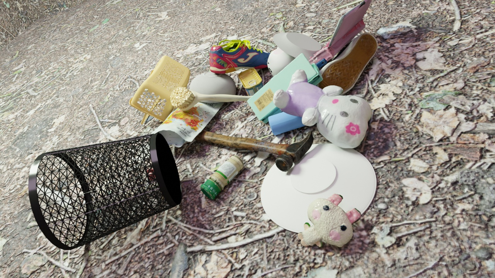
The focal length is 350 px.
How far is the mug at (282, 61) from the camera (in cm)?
103.8
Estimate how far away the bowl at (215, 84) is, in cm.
103.3
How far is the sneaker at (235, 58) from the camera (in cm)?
104.7
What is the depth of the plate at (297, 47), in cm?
102.4
